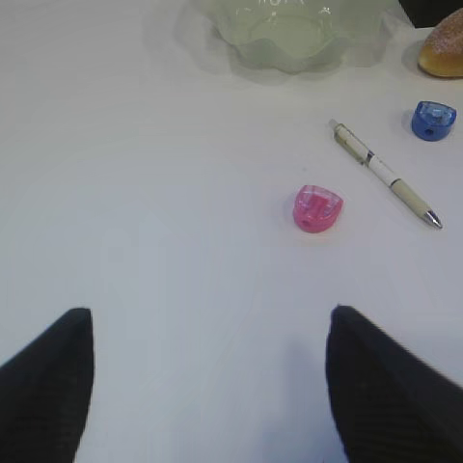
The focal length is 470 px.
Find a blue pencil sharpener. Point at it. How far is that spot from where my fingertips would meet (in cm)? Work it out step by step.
Where the fingertips would meet: at (210, 340), depth ~ 12.0 cm
Blue pencil sharpener: at (433, 118), depth ~ 45.4 cm
Ahead = object depth - fingertip depth = 45.4 - 12.0 = 33.4 cm
Right of the fingertips ~ 21.8 cm
Down from the fingertips ~ -12.4 cm
Total distance = sqrt(ahead**2 + right**2 + down**2) = sqrt(33.4**2 + 21.8**2 + (-12.4)**2) = 41.8 cm
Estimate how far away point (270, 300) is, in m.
0.369
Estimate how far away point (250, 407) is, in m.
0.322
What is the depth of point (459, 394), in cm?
8.0
